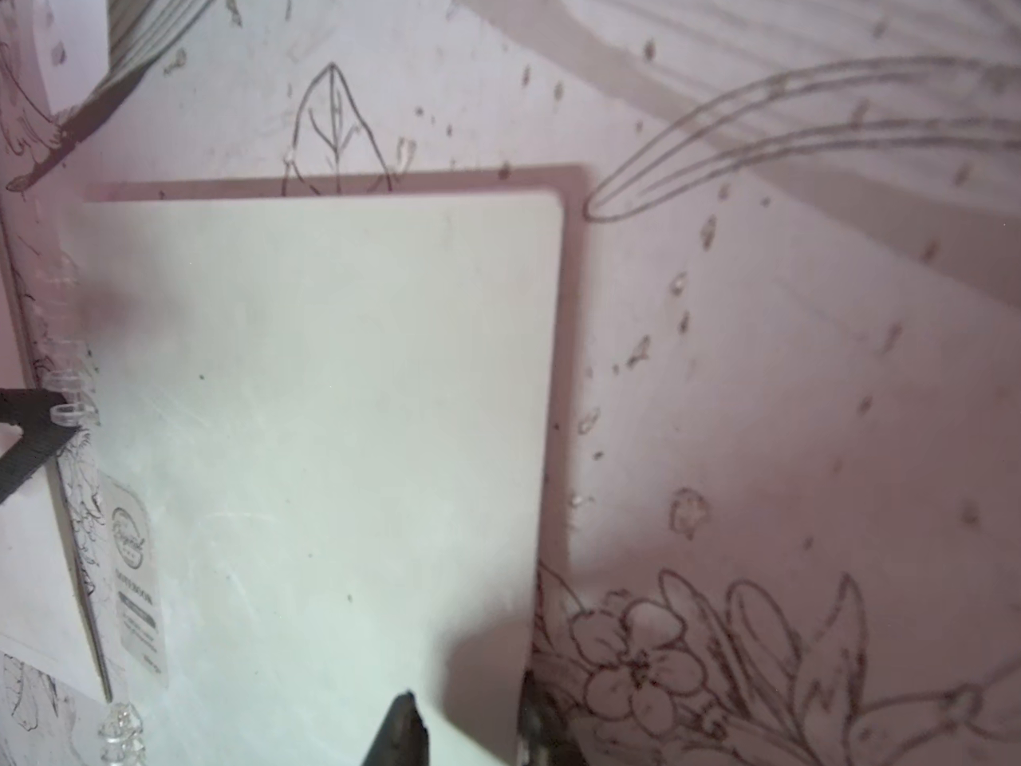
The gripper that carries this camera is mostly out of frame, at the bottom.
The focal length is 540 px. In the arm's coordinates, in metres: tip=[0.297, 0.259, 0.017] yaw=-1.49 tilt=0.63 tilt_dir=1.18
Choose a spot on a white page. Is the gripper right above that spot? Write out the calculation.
White page: pixel (320, 344)
Spot straight below the gripper: (494, 701)
Error right in the picture ≈ -0.038 m
Error up in the picture ≈ 0.061 m
Picture right, in the arm's axes = (cos(yaw), sin(yaw)) = (cos(-1.49), sin(-1.49)) = (0.081, -0.997)
Picture up, in the arm's axes = (-sin(yaw), cos(yaw)) = (0.997, 0.081)
Move = error right * picture right + error up * picture up = -0.038 * (0.081, -0.997) + 0.061 * (0.997, 0.081) = (0.058, 0.043) m
New position = tip + move = (0.297, 0.259) + (0.058, 0.043) = (0.355, 0.302) m
Distance to move = sqrt(0.058^2 + 0.043^2) = 0.072 m
Lined up (within 0.02 m)? 0.072 >= 0.02, so no
